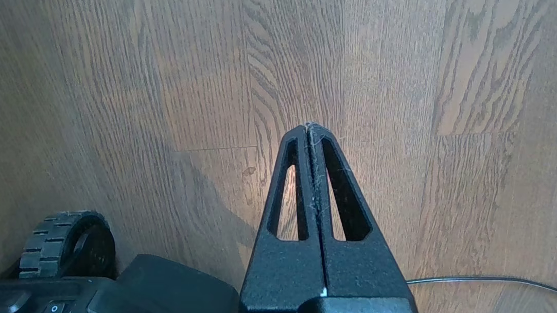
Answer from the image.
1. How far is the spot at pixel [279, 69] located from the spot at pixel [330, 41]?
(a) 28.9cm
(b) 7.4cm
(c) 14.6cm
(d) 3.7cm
b
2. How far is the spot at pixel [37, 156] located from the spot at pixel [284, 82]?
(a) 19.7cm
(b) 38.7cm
b
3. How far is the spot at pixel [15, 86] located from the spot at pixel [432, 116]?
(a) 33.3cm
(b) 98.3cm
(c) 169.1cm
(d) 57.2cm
d
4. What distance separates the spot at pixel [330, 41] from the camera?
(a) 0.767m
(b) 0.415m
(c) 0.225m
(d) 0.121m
b
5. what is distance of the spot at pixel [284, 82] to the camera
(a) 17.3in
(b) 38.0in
a
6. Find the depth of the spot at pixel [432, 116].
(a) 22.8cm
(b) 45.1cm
b
